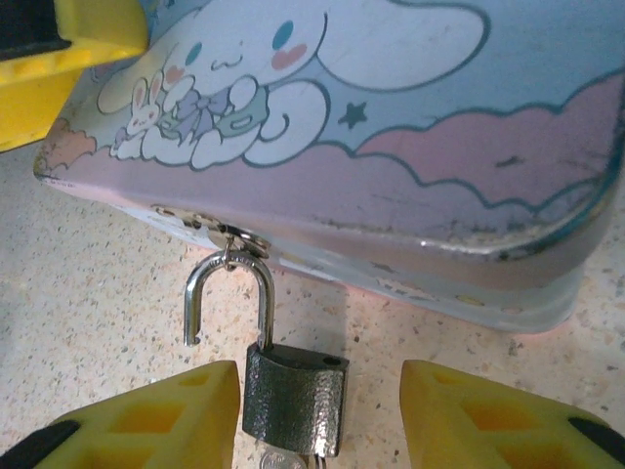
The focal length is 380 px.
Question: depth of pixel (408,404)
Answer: 8.6 cm.

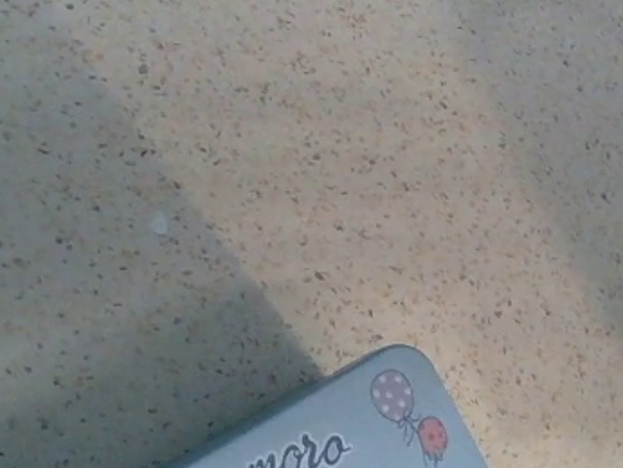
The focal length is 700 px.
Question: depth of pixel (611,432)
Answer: 35.0 cm.

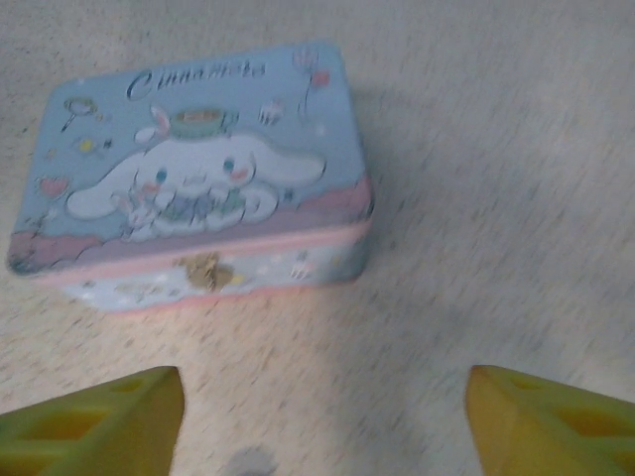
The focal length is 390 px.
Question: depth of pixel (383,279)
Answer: 24.0 cm.

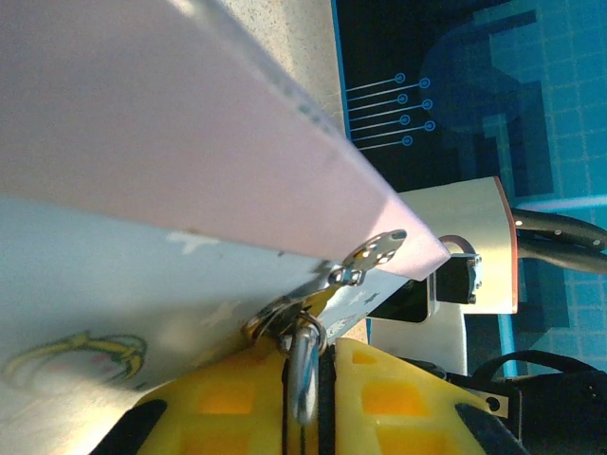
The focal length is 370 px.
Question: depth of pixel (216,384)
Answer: 7.0 cm.

